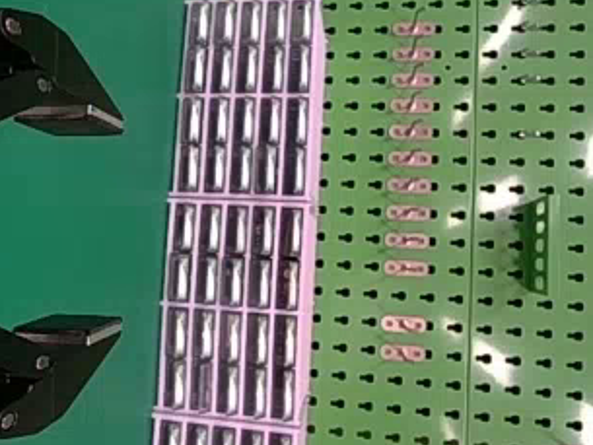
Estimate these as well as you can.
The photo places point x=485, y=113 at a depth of 754 millimeters.
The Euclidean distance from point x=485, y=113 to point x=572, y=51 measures 189 millimeters.
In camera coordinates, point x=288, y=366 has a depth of 612 millimeters.
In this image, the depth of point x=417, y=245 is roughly 750 millimeters.
